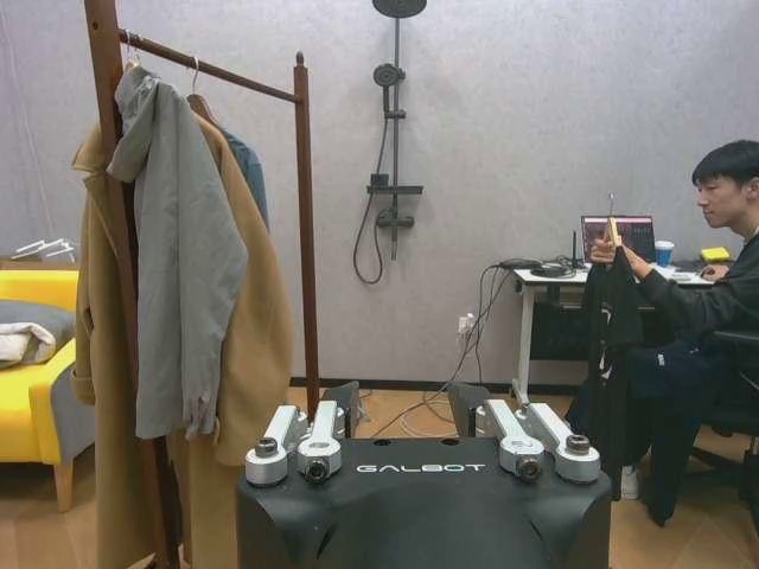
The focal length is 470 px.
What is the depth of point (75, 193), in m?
2.543
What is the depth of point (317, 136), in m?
2.370
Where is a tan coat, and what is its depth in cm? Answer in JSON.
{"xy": [256, 356], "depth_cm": 91.0}
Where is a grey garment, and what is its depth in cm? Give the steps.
Location: (193, 255)
Edge pixels: (163, 83), (201, 433)
Apparent size = sqrt((201 - 163)^2 + (433 - 83)^2) = 352 px
Actual size: about 61.2 cm
Distance from the camera = focal length * actual size / apparent size = 470 * 61.2 / 352 = 81.7 cm
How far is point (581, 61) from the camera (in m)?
2.211
